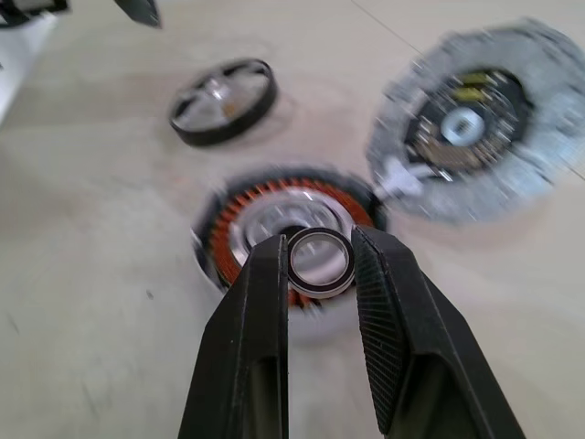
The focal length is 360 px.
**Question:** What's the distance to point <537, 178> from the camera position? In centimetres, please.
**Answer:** 12.9 cm

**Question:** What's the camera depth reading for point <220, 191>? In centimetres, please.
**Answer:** 19.1 cm

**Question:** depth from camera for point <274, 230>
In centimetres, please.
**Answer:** 17.3 cm

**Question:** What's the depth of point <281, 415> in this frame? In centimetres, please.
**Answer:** 6.3 cm

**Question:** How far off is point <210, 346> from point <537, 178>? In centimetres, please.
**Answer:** 12.9 cm

